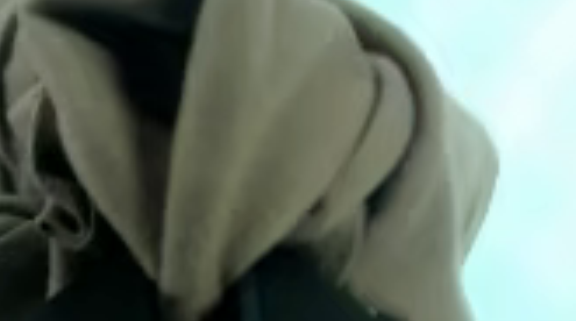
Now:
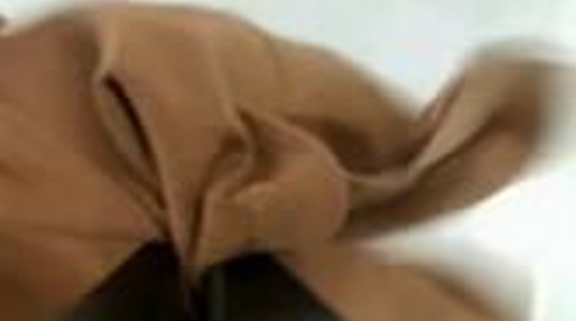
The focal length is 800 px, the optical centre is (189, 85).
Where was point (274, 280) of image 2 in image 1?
on the gripper
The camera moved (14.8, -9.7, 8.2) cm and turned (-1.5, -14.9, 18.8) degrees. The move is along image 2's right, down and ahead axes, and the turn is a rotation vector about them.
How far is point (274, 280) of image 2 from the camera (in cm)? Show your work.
Match in image 1: it moves with the camera, so can't triangulate
Depth ≈ 15.4 cm
